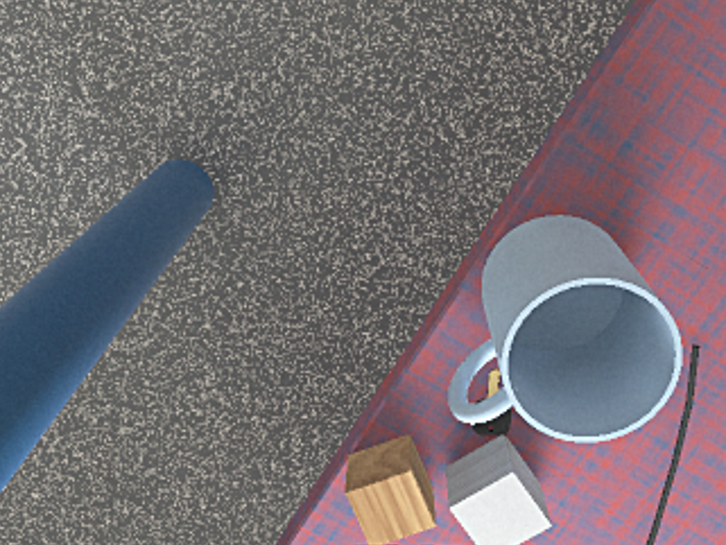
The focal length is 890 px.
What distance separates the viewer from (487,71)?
3.815ft

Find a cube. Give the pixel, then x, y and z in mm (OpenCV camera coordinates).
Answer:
[496, 498], at (78, 131, 519)

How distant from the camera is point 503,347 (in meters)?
0.42

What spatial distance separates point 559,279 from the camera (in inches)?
16.34

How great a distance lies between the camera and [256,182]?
48.26 inches

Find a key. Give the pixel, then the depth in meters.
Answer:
(498, 424), 0.548 meters

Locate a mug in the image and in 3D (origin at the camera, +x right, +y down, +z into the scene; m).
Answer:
[573, 338], at (0.126, 0.039, 0.526)

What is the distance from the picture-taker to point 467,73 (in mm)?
1165

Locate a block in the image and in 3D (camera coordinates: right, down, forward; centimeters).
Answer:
[390, 491], at (1.7, 12.7, 52.2)

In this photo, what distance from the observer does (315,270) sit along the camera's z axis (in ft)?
4.16

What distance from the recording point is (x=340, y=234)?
4.091 ft
